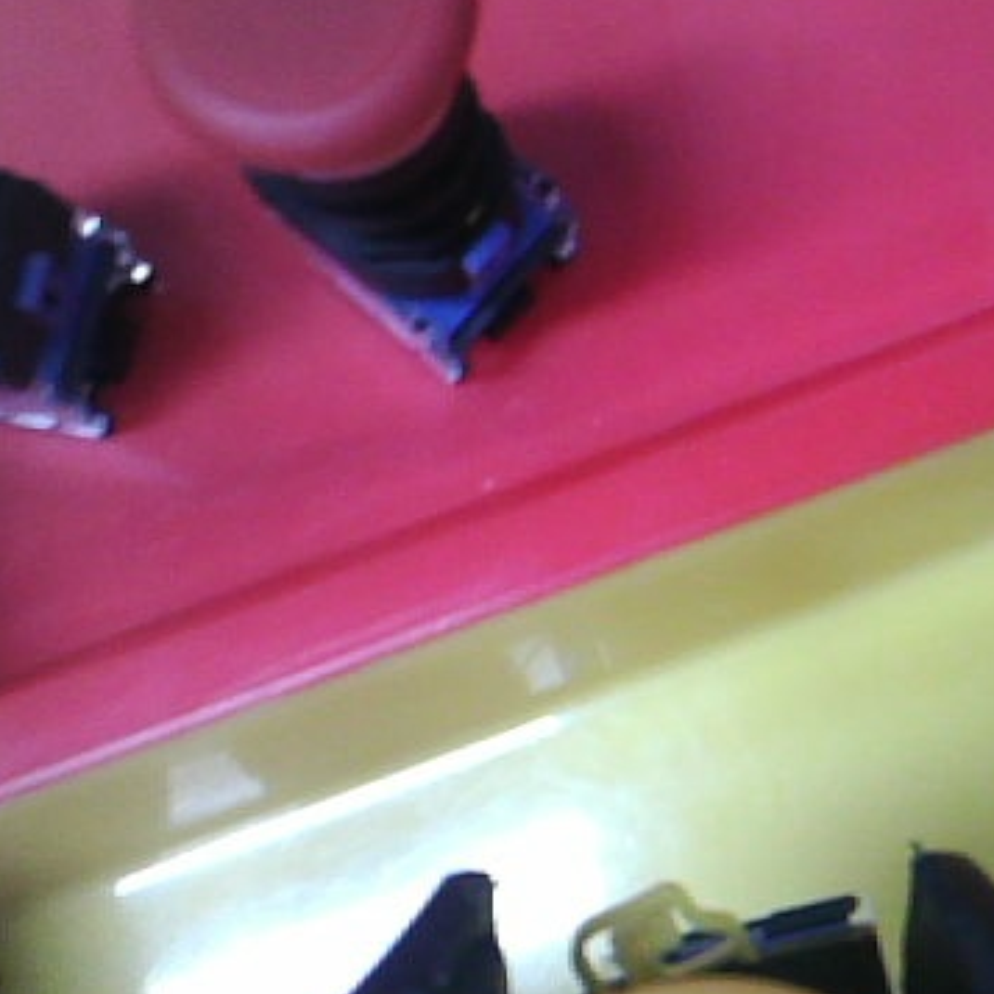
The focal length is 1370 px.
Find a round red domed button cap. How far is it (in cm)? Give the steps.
Position in the image: (318, 71)
Opposite edges: (148, 69), (463, 69)
Apparent size = 463 − 148 = 315 px
Physical size ≈ 3.4 cm
Depth = focal length × physical size / apparent size = 1370 × 3.4 / 315 = 14.8 cm
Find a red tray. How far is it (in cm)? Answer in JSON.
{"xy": [906, 204], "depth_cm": 22.4}
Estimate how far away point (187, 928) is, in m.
0.21
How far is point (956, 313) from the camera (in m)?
0.22
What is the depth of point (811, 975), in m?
0.13
